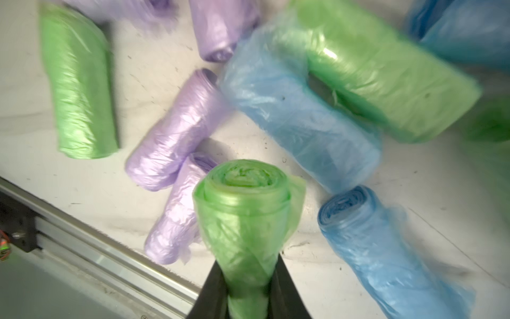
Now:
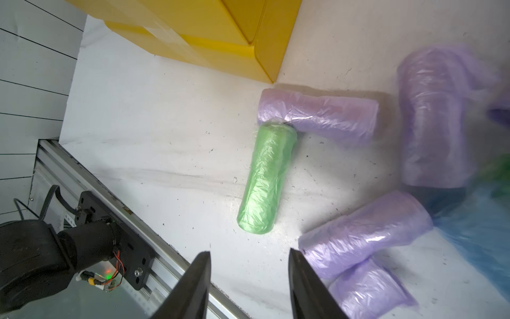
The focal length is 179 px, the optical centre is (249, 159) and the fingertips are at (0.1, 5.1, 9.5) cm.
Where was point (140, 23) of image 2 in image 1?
out of view
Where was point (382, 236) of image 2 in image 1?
[183, 126]
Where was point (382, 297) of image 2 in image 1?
[193, 190]
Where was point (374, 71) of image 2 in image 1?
out of view
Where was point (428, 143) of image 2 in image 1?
out of view
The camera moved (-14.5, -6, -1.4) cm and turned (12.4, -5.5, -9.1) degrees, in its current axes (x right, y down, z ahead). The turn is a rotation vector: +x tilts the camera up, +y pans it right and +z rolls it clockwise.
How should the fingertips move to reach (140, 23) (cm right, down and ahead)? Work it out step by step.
Same point in image 1: out of view, so can't triangulate
Estimated depth: about 16.5 cm
Right of the camera: about -10.1 cm
Down from the camera: about -11.7 cm
Offset = (right, down, depth) - fingertips = (-10.1, -11.7, 16.5) - (0.1, 5.1, 9.5) = (-10.2, -16.8, 7.0) cm
If I closed now, would that point be between the fingertips? no
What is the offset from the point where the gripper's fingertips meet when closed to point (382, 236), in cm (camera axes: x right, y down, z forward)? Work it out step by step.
Same point in image 1: (183, 126)
Lens distortion: small
Without the rotation = (183, 126) rotated by (-12.4, 5.5, 9.1) degrees = (206, 157)
Shift in x = 206 - 382 = -176 px
Pixels from centre = 206 - 249 = -43 px
Depth = (focal length * move right - pixels from centre * move ahead) / shift = (179 * (-14.5) - (-43) * (-1.4)) / (-176) = (-2595.5 - 60.2) / (-176) = -2655.7 / (-176) = 15.1 cm
Right of the camera: about 11.3 cm
Down from the camera: about 6.1 cm
Offset = (right, down, depth) - fingertips = (11.3, 6.1, 15.1) - (0.1, 5.1, 9.5) = (11.2, 1.0, 5.6) cm
If I closed now, would that point be between the fingertips? no
